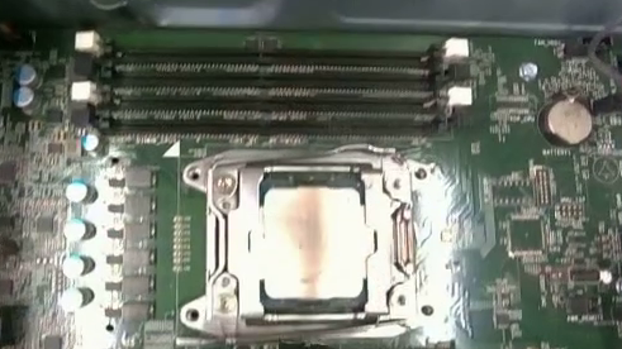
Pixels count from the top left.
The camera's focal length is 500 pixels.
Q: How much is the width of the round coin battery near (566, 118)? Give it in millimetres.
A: about 23 millimetres
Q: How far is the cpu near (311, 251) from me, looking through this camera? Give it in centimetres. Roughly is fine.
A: about 20 centimetres
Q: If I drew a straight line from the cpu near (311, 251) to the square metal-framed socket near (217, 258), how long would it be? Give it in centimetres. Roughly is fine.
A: about 4 centimetres
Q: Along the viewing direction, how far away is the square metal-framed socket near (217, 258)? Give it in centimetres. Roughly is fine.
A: about 20 centimetres
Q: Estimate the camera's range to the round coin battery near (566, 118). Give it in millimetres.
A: about 217 millimetres
